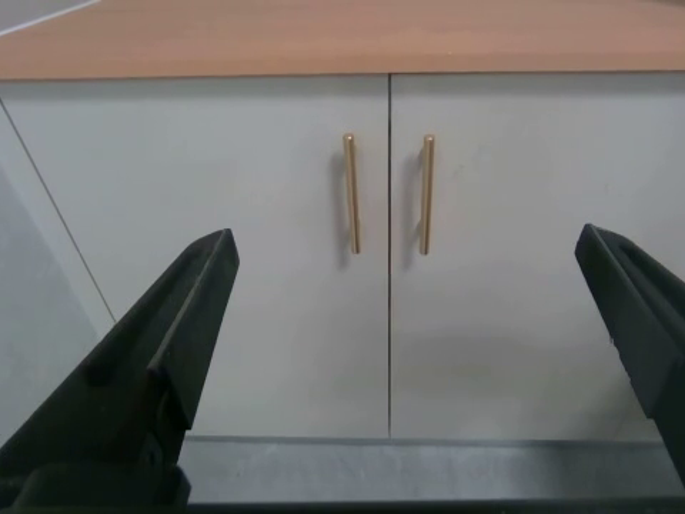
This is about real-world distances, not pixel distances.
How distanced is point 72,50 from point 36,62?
37mm

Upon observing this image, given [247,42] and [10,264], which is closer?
[247,42]

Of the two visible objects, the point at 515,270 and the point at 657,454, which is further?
the point at 657,454

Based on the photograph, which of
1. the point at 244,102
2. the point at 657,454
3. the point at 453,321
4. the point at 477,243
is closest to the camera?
the point at 244,102

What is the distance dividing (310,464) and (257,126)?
69.9 cm

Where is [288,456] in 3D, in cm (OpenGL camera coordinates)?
(-10.6, -40.3, -94.5)

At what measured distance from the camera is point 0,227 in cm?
56.0

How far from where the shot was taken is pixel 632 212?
51.8 centimetres

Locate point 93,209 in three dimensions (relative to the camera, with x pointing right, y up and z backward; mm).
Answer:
(-298, 57, -582)

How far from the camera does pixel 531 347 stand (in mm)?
672

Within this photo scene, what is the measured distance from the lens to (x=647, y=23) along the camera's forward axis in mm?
514

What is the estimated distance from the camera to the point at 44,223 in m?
0.604

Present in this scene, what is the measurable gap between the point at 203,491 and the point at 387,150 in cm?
76.3

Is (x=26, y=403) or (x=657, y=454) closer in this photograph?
(x=26, y=403)

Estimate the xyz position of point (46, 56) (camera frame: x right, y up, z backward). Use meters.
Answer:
(-0.292, 0.198, -0.482)

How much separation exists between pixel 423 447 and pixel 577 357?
1.286 feet

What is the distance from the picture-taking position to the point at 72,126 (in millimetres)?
517

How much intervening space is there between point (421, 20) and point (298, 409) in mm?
629

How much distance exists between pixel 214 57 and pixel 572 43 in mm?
344

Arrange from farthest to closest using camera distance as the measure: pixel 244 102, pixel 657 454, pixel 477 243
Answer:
pixel 657 454 → pixel 477 243 → pixel 244 102

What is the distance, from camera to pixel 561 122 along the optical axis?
46.0 cm

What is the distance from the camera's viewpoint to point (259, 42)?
0.491 metres

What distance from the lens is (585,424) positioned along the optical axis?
78.9cm
